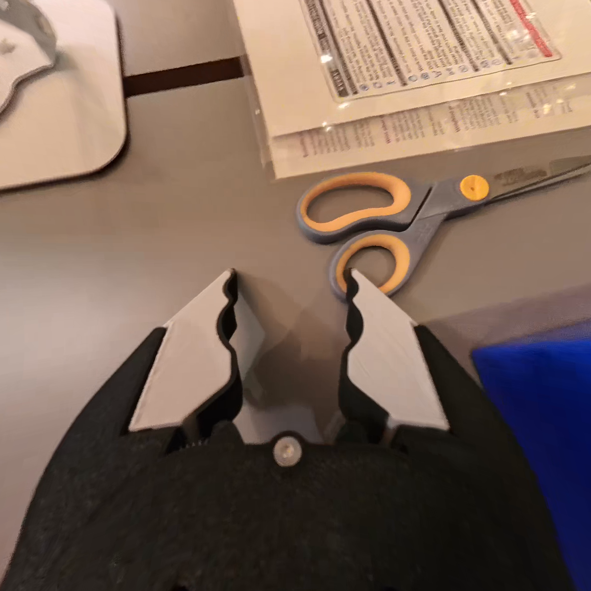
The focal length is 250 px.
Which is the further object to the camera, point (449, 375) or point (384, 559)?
point (449, 375)

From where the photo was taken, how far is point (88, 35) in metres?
0.19

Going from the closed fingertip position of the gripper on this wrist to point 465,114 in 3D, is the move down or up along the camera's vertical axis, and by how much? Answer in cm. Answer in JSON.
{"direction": "up", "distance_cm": 11.6}

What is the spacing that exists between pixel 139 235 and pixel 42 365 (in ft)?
0.30

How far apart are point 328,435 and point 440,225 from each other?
147 mm

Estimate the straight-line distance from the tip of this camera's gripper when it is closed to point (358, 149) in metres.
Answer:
0.10

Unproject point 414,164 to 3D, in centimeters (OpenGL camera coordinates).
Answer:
(8.2, 9.1, -17.1)

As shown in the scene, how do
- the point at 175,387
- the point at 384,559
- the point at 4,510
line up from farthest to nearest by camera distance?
the point at 4,510 > the point at 175,387 > the point at 384,559

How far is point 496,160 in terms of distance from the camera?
0.563 ft

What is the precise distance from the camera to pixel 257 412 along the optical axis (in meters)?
0.14

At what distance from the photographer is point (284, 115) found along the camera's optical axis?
0.18 m

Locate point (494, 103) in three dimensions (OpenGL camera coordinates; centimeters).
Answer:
(14.5, 14.0, -18.1)

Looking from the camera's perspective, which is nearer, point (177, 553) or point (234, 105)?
point (177, 553)

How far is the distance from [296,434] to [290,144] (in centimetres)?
18.5

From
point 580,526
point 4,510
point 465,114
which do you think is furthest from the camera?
point 465,114

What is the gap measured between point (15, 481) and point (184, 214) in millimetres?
171

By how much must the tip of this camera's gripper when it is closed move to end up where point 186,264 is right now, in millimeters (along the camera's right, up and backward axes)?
(-68, 5, -3)

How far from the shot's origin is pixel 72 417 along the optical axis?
5.38 inches

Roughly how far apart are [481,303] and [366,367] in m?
0.12

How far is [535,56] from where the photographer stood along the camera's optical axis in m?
0.19

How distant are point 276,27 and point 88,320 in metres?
0.26

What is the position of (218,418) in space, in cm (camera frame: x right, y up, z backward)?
(-2.1, -3.4, -6.8)

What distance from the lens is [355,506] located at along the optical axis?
0.04m

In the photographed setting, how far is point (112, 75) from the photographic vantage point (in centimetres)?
18.0

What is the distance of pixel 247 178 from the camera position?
0.17 metres

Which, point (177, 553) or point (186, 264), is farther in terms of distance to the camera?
point (186, 264)

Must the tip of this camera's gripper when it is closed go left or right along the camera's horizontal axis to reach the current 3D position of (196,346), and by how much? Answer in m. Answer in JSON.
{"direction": "left", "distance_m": 0.033}
